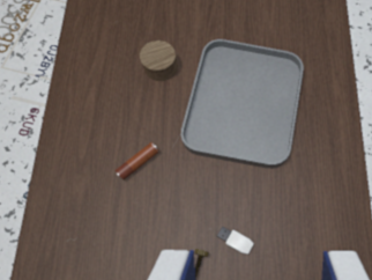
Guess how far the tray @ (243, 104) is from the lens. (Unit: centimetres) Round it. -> 44 centimetres from the camera.
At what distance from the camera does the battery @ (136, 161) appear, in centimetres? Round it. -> Close to 41 centimetres.
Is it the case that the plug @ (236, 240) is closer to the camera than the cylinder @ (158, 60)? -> yes
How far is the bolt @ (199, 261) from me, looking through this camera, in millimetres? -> The bolt @ (199, 261) sits about 365 millimetres away.
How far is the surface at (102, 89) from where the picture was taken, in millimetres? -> Its depth is about 472 millimetres.
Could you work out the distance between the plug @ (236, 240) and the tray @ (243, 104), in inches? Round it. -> Best guess: 6 inches.
